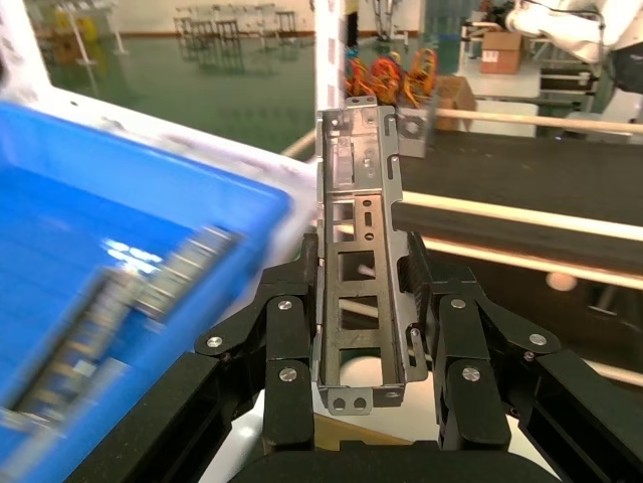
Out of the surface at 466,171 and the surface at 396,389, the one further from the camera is the surface at 466,171.
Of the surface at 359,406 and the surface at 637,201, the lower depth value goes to the surface at 359,406.
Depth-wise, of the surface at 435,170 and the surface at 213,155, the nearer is the surface at 213,155.
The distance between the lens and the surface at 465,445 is 0.078 m.
